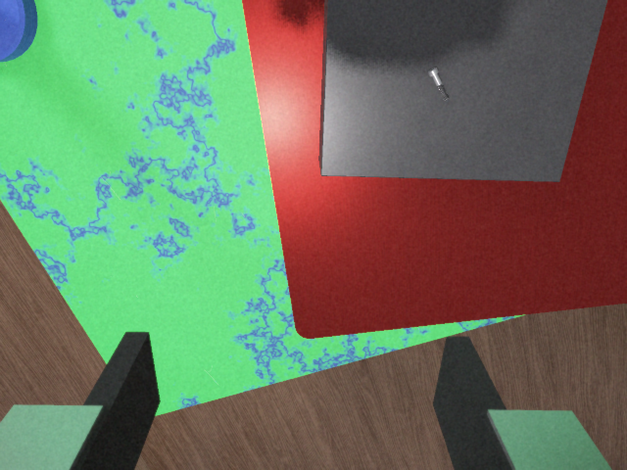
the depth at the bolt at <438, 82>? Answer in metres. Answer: 0.351
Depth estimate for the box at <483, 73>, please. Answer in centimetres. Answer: 35.5
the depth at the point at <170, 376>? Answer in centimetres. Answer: 54.7
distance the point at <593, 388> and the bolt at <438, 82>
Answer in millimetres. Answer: 1439
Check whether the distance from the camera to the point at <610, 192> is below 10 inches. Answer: no
